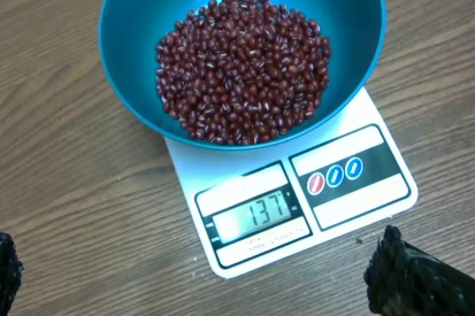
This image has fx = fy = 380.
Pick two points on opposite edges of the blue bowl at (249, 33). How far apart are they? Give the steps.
Actual size ≈ 16.5 cm
Edge pixels: (99, 33), (384, 33)
Size in pixels = 384 - 99 = 285 px
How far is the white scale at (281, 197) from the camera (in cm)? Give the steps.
Actual size ≈ 15.3 cm
Edge pixels: (189, 212), (390, 135)
Size in pixels = √((390 - 189)² + (212 - 135)²) = 215 px
Depth = focal length × actual size / size in pixels = 380 × 15.3 / 215 = 27.0 cm
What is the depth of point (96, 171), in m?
0.310
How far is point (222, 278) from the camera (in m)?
0.269
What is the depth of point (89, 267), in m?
0.286
